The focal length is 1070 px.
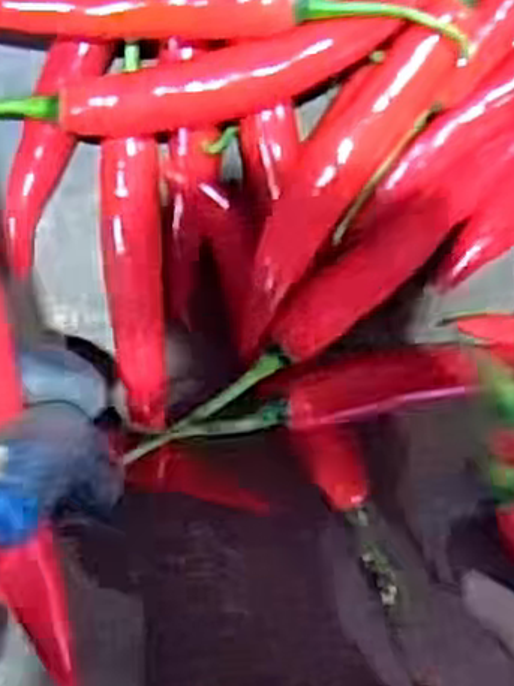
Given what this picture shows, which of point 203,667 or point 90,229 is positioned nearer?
point 90,229

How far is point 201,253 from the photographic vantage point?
15.03 inches

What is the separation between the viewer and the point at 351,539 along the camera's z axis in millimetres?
421

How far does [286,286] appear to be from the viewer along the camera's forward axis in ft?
1.193

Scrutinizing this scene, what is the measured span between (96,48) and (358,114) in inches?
3.63

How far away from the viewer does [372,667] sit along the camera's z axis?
1.413 ft

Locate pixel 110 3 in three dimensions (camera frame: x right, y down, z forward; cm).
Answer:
(-5.0, -11.6, 35.2)

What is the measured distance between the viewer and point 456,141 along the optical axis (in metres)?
0.374

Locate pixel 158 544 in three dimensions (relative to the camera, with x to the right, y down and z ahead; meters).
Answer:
(-0.037, 0.074, 0.406)

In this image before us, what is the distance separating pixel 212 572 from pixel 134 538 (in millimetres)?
34

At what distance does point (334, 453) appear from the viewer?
399 millimetres

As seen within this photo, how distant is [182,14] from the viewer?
0.355m

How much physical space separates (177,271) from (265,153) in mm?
53

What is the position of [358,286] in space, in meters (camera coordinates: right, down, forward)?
(0.034, -0.019, 0.367)

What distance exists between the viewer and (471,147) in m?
0.372

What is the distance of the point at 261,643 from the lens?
42.4 centimetres

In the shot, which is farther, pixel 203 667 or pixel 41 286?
pixel 203 667

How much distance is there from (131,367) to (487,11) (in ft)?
0.563

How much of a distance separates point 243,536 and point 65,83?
182mm

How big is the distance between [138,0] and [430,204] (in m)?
0.123
